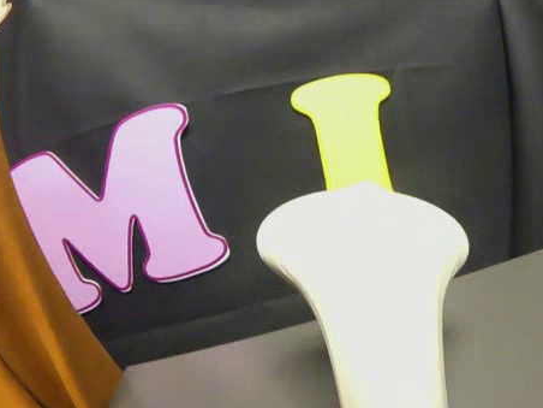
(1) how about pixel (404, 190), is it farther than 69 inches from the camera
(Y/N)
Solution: N.
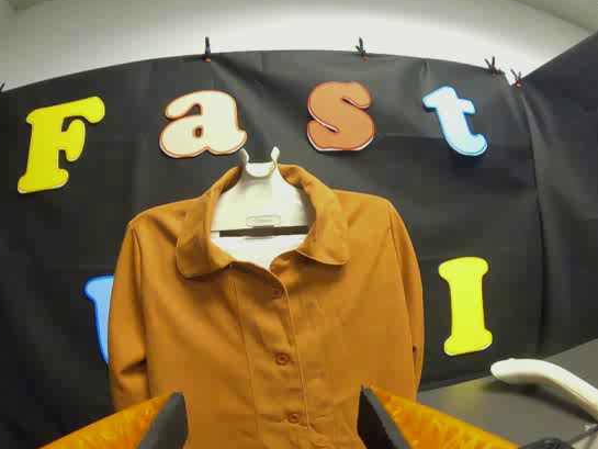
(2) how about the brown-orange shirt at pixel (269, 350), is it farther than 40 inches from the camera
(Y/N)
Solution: N.
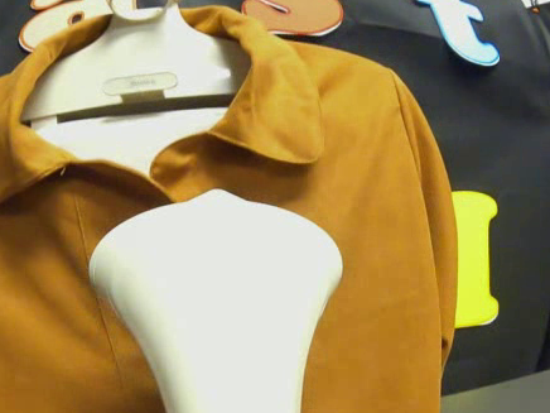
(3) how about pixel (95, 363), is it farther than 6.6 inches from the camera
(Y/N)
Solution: Y.
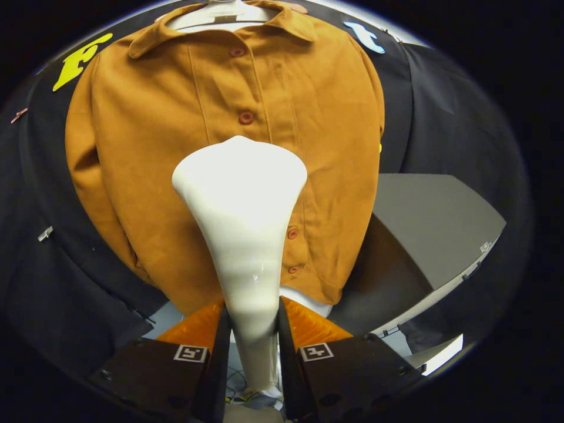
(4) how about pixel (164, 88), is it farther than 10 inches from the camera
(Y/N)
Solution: N.
